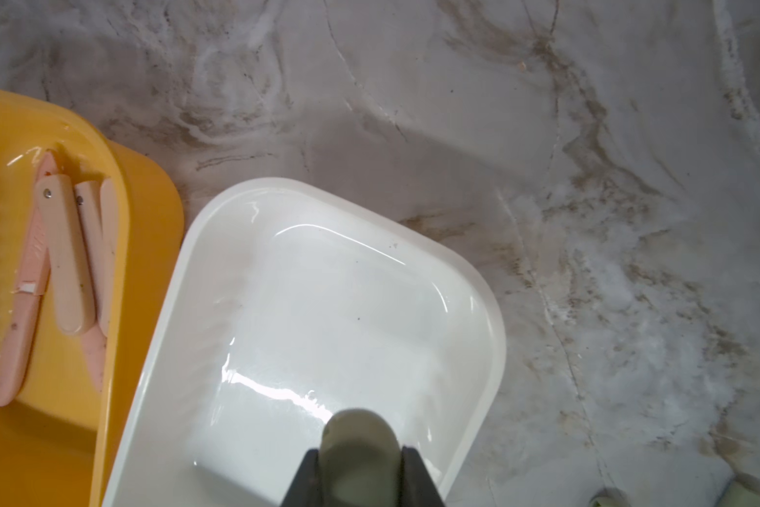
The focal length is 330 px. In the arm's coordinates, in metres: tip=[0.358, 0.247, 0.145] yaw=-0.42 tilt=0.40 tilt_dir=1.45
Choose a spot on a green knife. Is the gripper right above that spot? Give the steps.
Green knife: at (360, 431)
Where the gripper would land: (364, 467)
Offset right in the picture ≈ -0.001 m
Offset up in the picture ≈ 0.016 m
Picture right, in the arm's axes = (cos(yaw), sin(yaw)) = (cos(-0.42), sin(-0.42)) = (0.913, -0.408)
Picture up, in the arm's axes = (-sin(yaw), cos(yaw)) = (0.408, 0.913)
Move = offset right × picture right + offset up × picture up = -0.001 × (0.913, -0.408) + 0.016 × (0.408, 0.913) = (0.006, 0.015) m
Target = tip + move = (0.358, 0.247) + (0.006, 0.015) = (0.364, 0.262) m
Distance to move = √(0.006² + 0.015²) = 0.016 m
Lined up (within 0.02 m)? 0.016 < 0.02, so yes
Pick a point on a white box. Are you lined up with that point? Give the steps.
White box: at (494, 343)
Where the gripper would land: (364, 467)
Offset right in the picture ≈ 0.051 m
Offset up in the picture ≈ 0.021 m
Picture right, in the arm's axes = (cos(yaw), sin(yaw)) = (cos(-0.42), sin(-0.42)) = (0.913, -0.408)
Picture up, in the arm's axes = (-sin(yaw), cos(yaw)) = (0.408, 0.913)
Move = offset right × picture right + offset up × picture up = 0.051 × (0.913, -0.408) + 0.021 × (0.408, 0.913) = (0.055, -0.002) m
Target = tip + move = (0.358, 0.247) + (0.055, -0.002) = (0.413, 0.245) m
Distance to move = √(0.055² + (-0.002)²) = 0.055 m
Lined up (within 0.02 m)? 0.055 ≥ 0.02, so no
